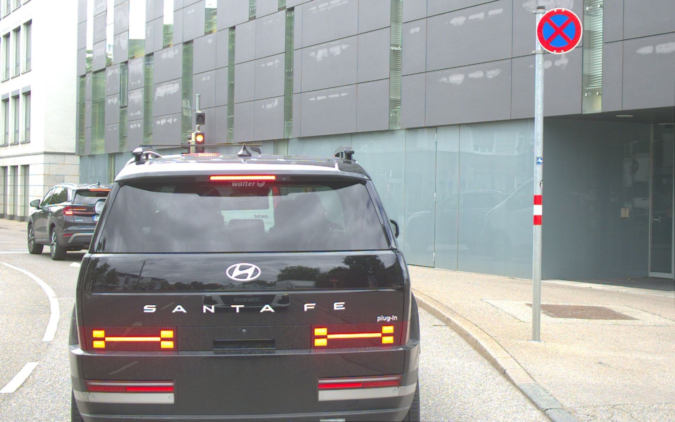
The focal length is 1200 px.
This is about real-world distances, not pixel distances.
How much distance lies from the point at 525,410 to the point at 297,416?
9.38 ft

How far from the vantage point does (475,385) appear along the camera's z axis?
9.33m

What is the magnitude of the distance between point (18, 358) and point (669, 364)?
5789mm

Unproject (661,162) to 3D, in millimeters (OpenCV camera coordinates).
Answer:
(5815, -774, 21493)

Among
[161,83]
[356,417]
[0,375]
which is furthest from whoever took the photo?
[161,83]

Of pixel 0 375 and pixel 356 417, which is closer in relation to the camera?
pixel 356 417

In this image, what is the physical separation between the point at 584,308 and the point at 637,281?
20.4 feet

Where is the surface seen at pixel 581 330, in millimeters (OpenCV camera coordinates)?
(2536, 1269, 12406)

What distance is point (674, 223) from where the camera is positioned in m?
21.8

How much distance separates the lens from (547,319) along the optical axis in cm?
1340

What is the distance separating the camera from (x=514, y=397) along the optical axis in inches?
348

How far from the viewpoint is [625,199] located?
2136 cm

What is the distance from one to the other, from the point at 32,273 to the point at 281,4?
11989 mm

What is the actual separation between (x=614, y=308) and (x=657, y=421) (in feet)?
24.8

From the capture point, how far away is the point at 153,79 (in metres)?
40.9

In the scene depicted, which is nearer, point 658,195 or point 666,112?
point 666,112

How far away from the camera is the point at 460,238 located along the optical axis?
2314 cm

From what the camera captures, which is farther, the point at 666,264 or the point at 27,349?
the point at 666,264

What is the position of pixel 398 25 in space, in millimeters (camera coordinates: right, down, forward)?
(1324, -3768, 25162)

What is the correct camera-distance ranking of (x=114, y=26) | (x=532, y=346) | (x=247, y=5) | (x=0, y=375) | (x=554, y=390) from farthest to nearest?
(x=114, y=26), (x=247, y=5), (x=532, y=346), (x=0, y=375), (x=554, y=390)

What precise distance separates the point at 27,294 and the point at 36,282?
2029 millimetres

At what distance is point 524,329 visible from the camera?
1222cm

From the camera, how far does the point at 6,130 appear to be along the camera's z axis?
6711 centimetres
